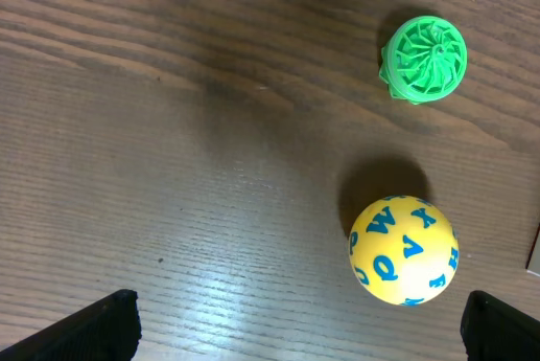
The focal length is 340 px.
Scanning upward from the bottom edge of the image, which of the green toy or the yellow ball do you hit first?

the yellow ball

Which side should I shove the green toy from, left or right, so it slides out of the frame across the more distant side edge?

right

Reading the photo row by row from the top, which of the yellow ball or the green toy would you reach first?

the green toy

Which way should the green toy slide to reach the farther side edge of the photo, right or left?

left

